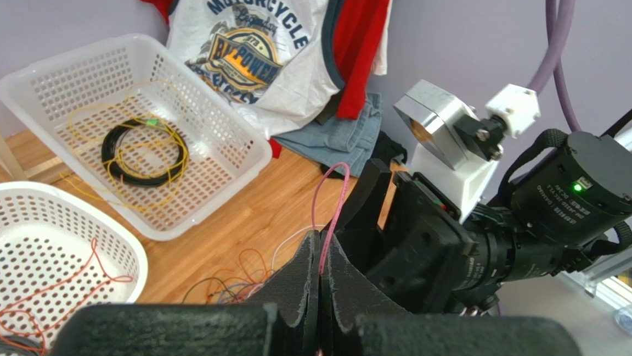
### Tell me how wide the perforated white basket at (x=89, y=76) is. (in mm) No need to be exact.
353

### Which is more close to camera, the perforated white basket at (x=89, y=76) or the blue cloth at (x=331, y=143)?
perforated white basket

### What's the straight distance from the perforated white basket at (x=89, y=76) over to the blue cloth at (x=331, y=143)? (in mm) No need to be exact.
459

